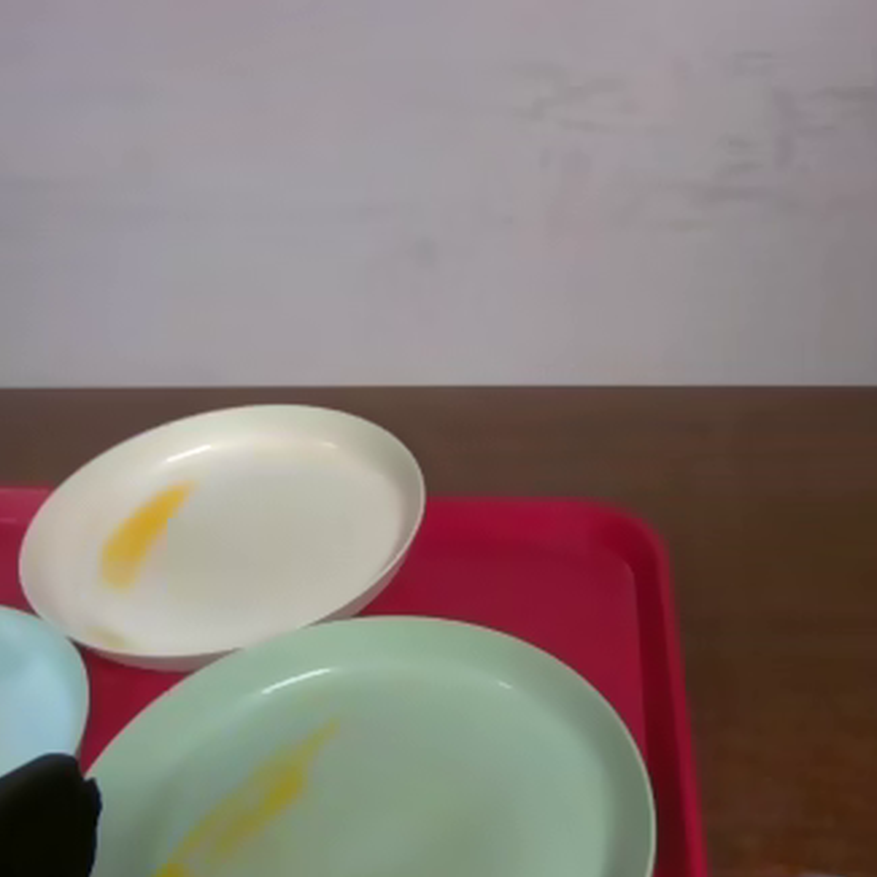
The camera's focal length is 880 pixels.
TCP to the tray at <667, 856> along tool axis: 5.1 in
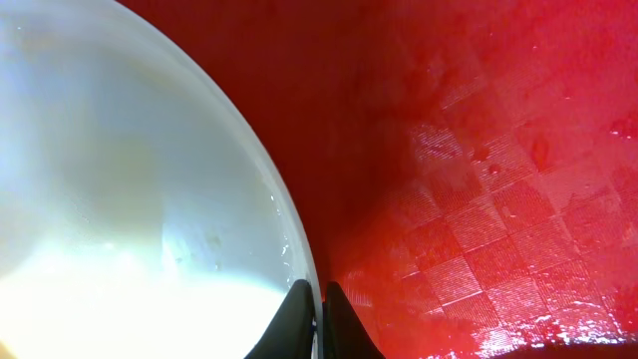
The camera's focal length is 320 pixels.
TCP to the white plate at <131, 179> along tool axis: 0.9 in
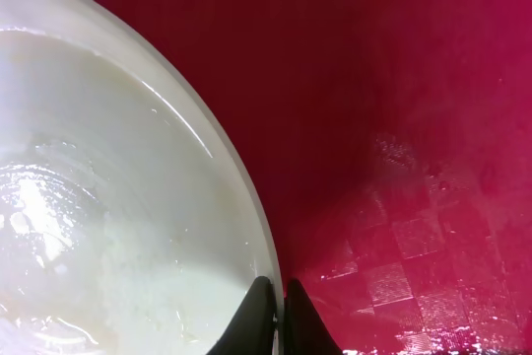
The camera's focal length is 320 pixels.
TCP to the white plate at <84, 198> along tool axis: 0.9 in
